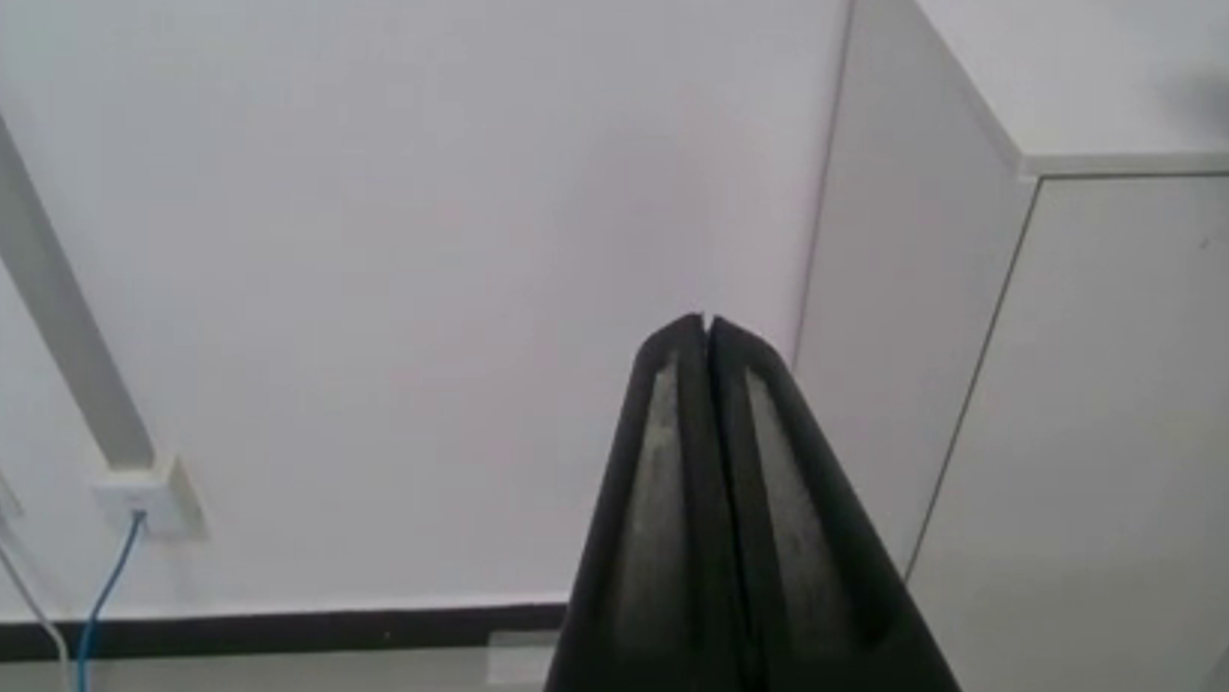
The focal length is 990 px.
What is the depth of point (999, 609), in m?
0.595
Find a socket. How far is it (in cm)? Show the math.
Location: (154, 489)
Edge pixels: (107, 517), (194, 494)
Apparent span = √((194 - 107)² + (517 - 494)²) = 90 px
Actual span ≈ 8.0 cm
Depth = focal length × actual span / apparent span = 990 × 8.0 / 90 = 88.0 cm
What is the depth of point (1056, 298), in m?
0.419
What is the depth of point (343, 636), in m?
1.044
